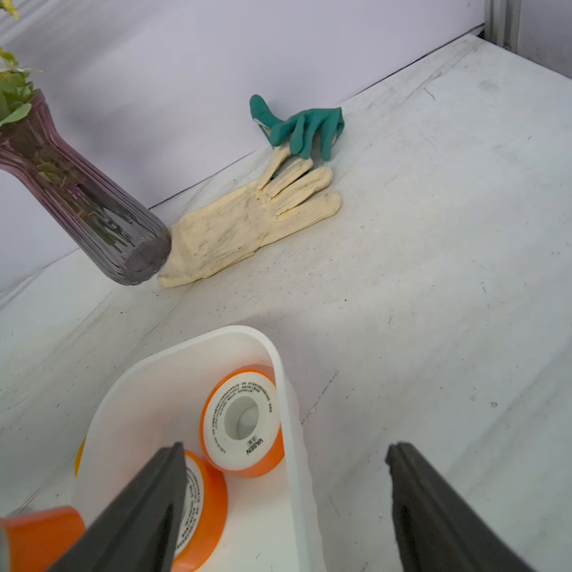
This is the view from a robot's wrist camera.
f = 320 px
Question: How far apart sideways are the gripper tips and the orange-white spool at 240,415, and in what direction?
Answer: left 1.3 inches

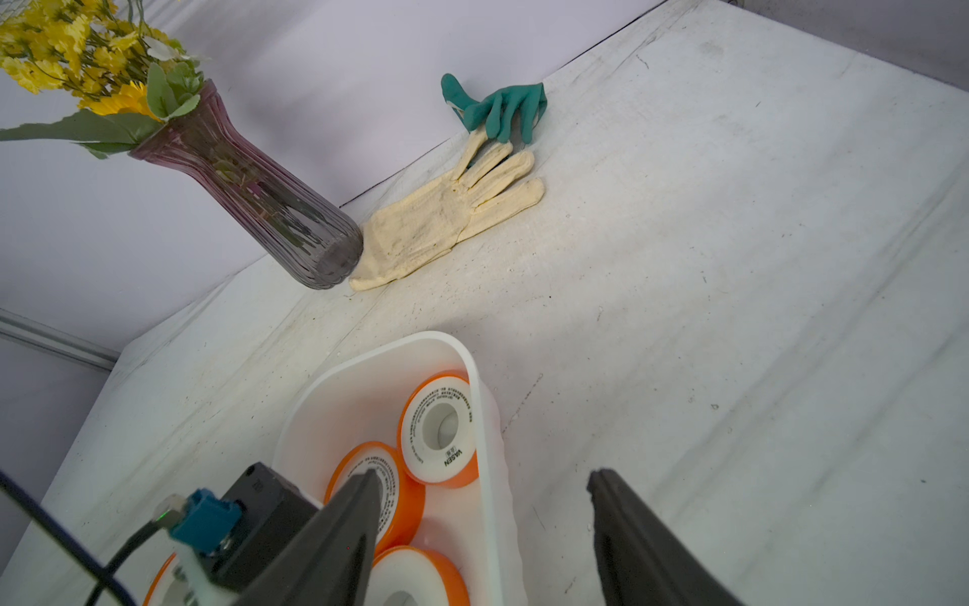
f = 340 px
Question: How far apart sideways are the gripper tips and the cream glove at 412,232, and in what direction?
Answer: left 3.4 inches

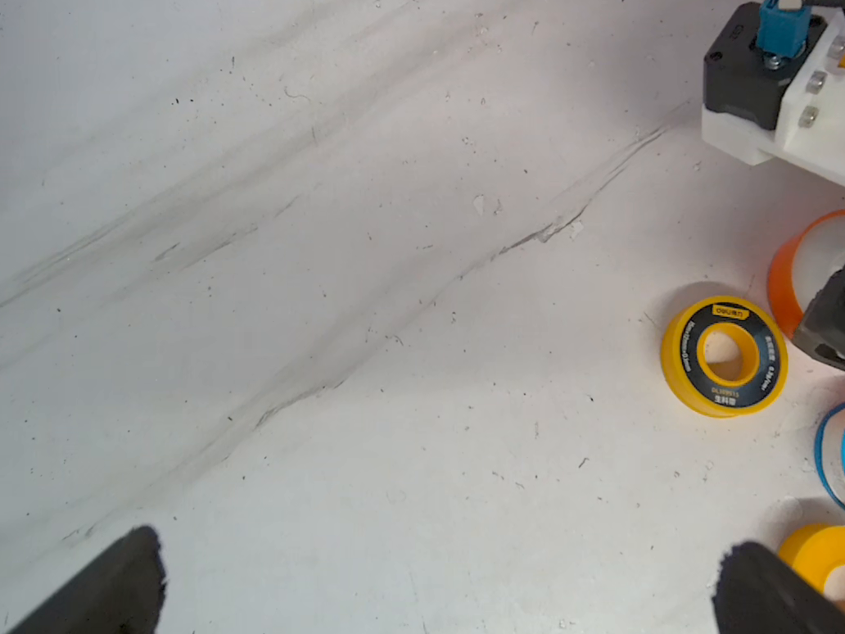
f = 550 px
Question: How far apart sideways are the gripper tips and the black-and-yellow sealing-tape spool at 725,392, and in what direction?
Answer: right 5.0 inches

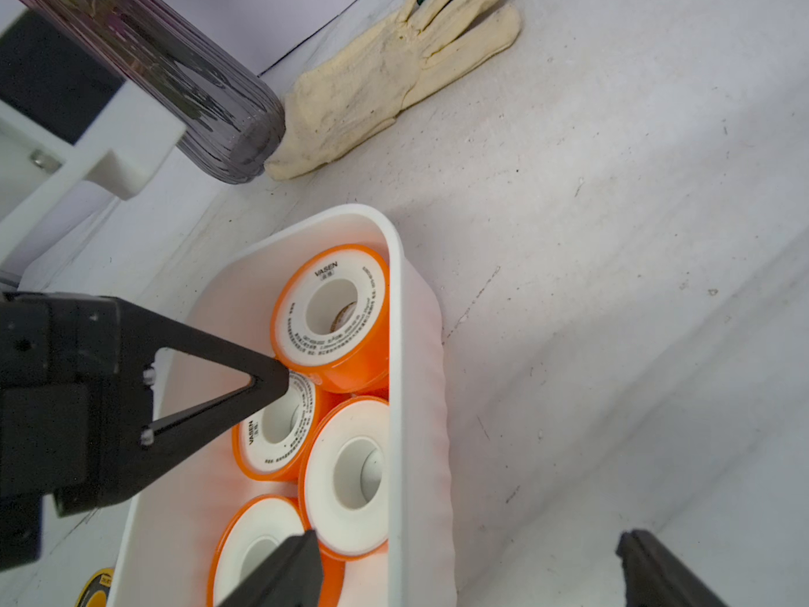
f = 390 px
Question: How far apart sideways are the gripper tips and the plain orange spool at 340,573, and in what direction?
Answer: left 2.6 inches

